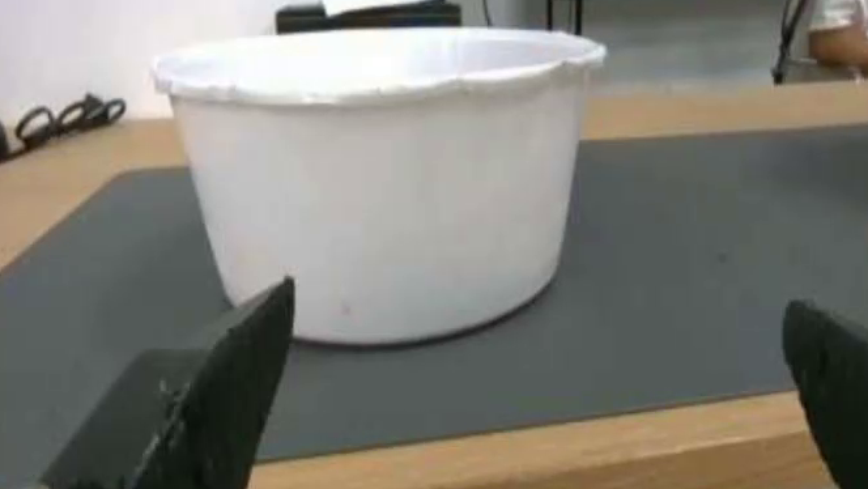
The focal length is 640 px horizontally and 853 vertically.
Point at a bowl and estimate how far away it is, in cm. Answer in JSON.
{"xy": [382, 181], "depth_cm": 27.0}
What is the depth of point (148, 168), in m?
0.595
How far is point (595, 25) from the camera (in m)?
3.025
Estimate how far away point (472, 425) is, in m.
0.266
